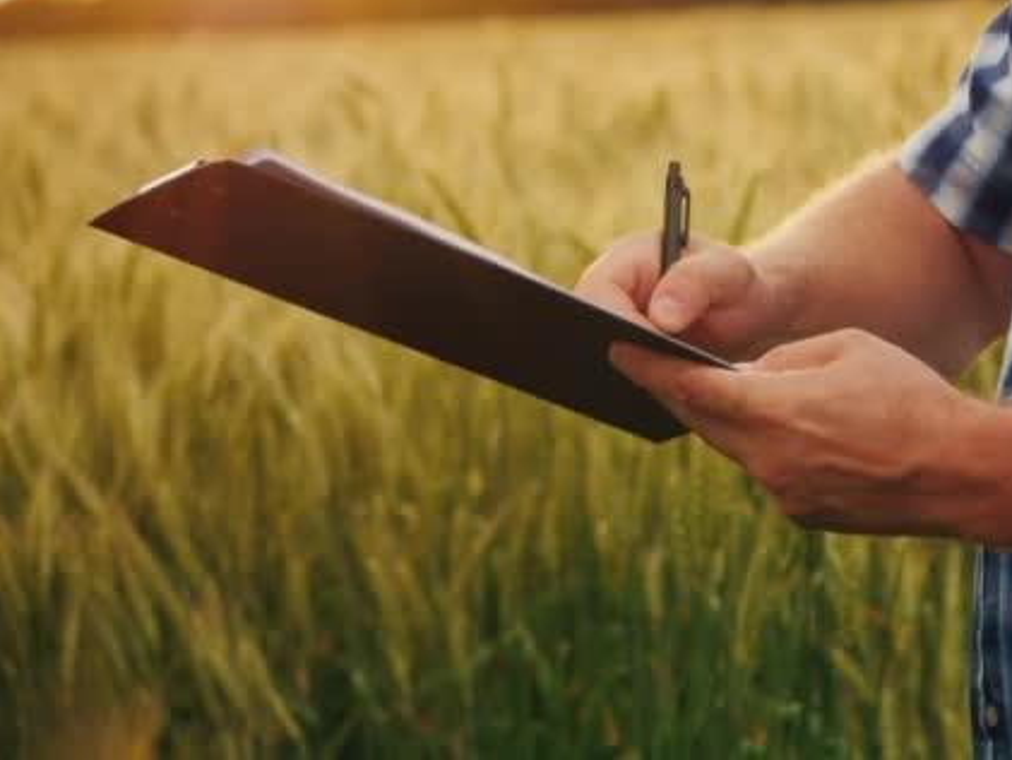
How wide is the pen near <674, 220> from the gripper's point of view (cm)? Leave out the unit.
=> 1.2
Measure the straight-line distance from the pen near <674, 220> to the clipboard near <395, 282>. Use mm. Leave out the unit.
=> 206
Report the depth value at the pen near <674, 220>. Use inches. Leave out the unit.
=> 51.8
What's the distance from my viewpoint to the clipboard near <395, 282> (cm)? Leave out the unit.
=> 115.4
